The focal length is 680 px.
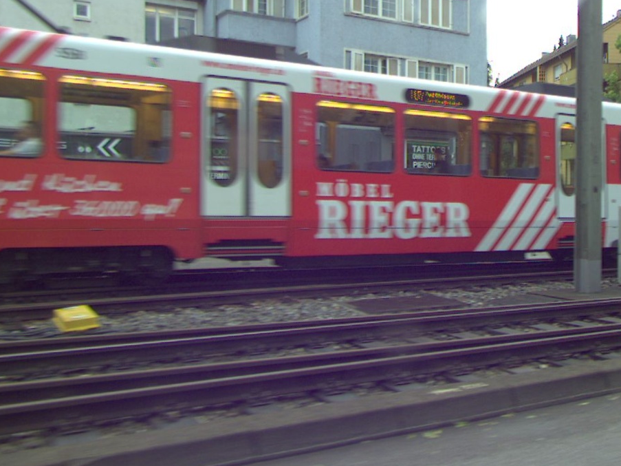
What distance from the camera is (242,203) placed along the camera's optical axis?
10.4 m

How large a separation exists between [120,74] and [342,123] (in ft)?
11.8

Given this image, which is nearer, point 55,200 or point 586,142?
point 55,200

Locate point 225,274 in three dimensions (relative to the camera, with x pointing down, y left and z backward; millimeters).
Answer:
(726, 1530, -12555)

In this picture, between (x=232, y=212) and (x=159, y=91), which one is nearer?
(x=232, y=212)

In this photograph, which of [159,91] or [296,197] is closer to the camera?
[296,197]

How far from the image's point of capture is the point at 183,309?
841cm

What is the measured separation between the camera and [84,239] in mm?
9448

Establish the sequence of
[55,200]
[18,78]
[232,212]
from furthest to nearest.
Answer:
[18,78]
[232,212]
[55,200]

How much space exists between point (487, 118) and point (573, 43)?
14.6 ft

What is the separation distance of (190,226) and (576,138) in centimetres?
648

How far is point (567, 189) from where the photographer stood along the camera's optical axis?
13.4 m

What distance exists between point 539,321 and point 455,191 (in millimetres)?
4711

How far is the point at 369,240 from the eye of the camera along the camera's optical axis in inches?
452

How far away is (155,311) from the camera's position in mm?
8290

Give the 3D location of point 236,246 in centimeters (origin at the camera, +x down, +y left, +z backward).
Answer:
(18, 112, -1042)

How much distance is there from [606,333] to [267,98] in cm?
795

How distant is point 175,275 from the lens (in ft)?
39.0

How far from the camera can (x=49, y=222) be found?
363 inches

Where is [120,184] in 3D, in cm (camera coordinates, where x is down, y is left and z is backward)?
(-66, 263, -957)

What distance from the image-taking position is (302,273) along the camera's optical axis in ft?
37.6

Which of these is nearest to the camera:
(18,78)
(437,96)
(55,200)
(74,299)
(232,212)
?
(74,299)

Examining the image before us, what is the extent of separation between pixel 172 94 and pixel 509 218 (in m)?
6.63
